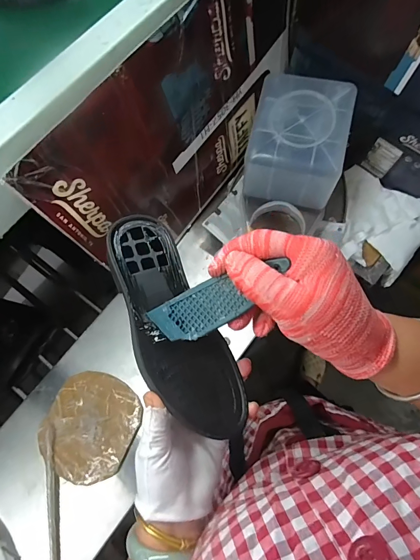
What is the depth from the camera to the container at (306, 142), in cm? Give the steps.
Edges: (309, 77), (286, 202)
Actual span across the line of sight ~ 19.1 cm
Apparent span = sqrt((309 - 286)**2 + (202 - 77)**2) = 127 px
Focal length ~ 340 px
Distance from the camera = focal length * actual span / apparent span = 340 * 19.1 / 127 = 51.1 cm
